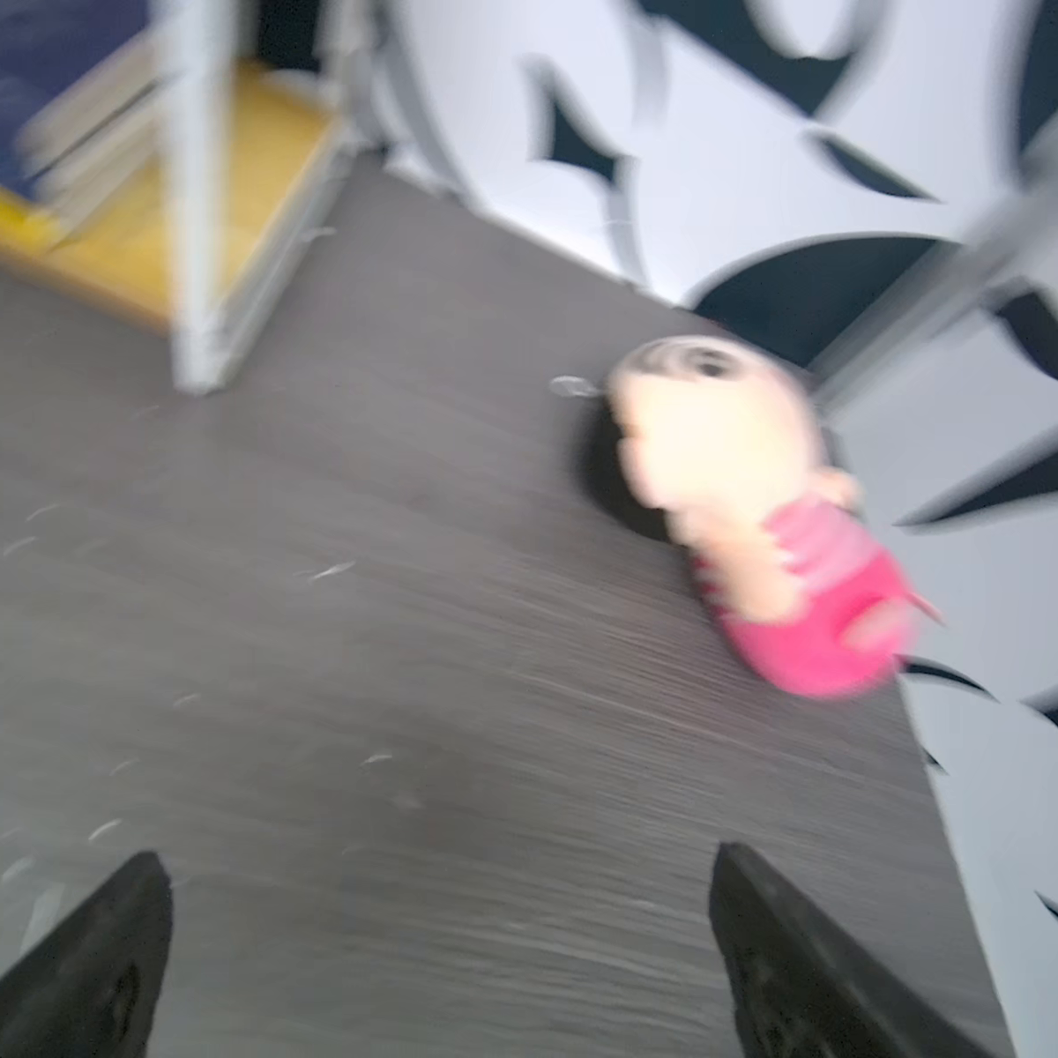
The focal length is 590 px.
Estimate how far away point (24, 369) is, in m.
0.242
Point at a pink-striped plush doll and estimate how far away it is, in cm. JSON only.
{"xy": [815, 604], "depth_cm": 25.6}
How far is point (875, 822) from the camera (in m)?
0.282
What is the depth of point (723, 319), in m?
0.516
